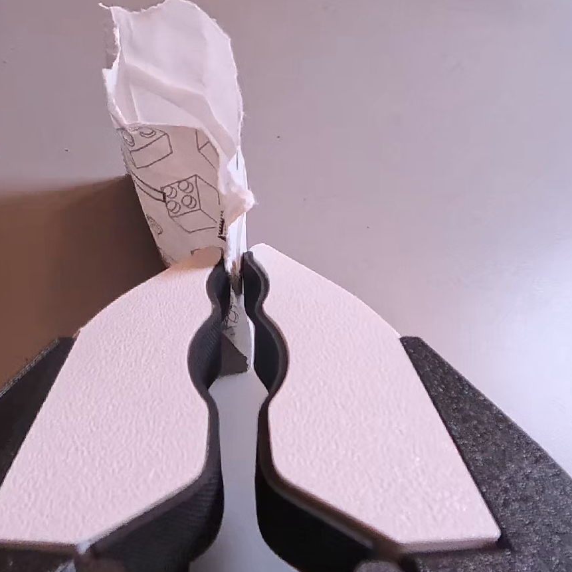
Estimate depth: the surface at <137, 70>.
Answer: 4.9 inches
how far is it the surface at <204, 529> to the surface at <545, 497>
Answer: 1.8 inches
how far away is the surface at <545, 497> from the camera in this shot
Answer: 2.8 inches
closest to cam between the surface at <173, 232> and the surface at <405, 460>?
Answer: The surface at <405, 460>
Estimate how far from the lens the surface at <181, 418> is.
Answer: 3.1 inches
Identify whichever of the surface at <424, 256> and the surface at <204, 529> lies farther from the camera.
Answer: The surface at <424, 256>
